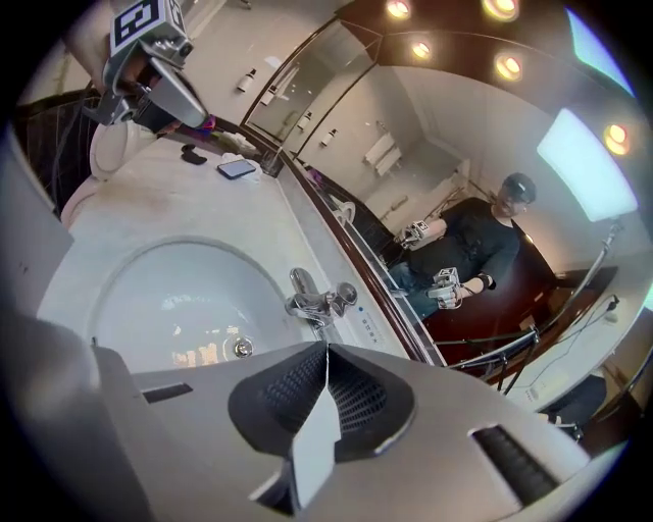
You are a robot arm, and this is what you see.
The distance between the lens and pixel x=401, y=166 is 1539 mm.
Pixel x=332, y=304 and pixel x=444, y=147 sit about 2134 mm from each other.
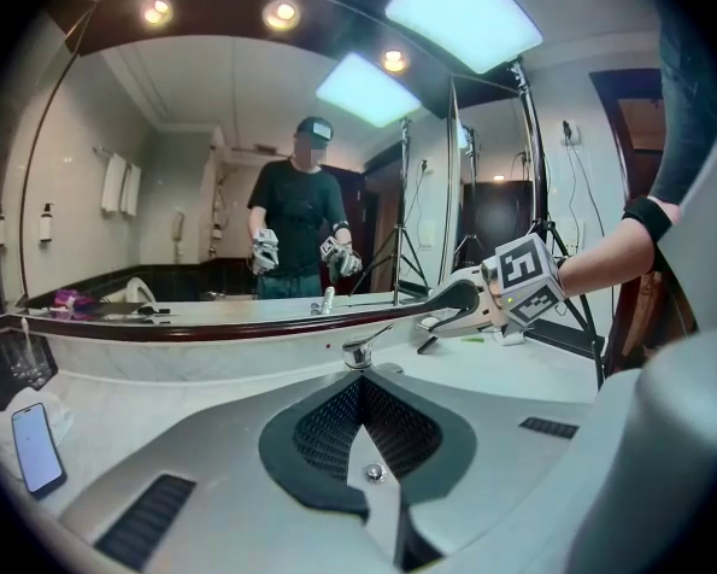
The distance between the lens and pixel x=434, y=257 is 994 mm.
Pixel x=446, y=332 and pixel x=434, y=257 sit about 831 mm from each other.
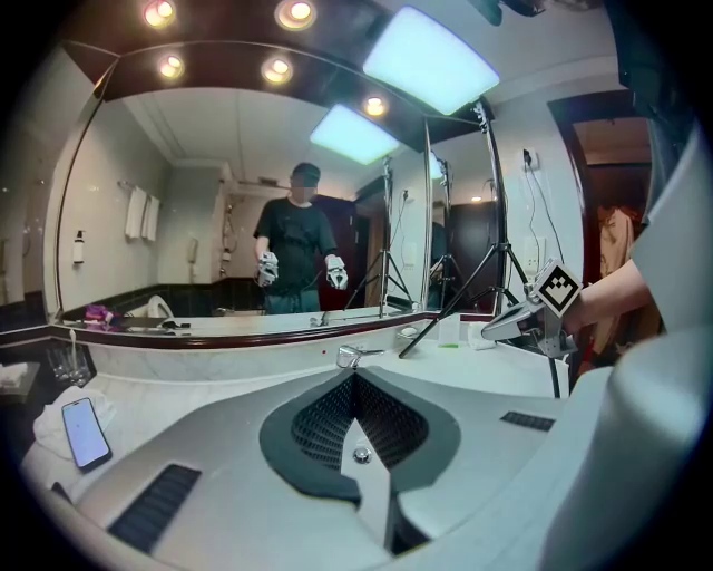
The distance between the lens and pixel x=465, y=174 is 791 mm.
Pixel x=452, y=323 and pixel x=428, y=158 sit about 779 mm from each other.
